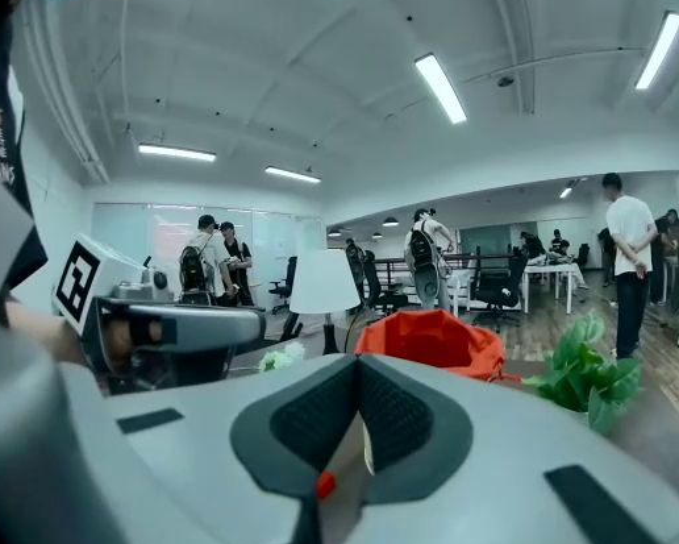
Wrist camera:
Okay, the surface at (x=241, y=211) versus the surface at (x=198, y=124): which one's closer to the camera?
surface at (x=198, y=124)
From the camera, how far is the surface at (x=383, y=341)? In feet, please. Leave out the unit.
0.9
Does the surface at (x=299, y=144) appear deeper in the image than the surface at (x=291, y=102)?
yes
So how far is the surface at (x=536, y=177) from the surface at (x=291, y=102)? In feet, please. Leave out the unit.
14.1
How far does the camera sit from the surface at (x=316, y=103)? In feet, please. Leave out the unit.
9.0
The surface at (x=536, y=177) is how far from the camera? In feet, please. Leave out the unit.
6.9
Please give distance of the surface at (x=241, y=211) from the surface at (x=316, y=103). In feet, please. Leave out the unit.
9.3
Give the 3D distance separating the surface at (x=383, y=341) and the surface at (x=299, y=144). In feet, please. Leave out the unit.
15.7
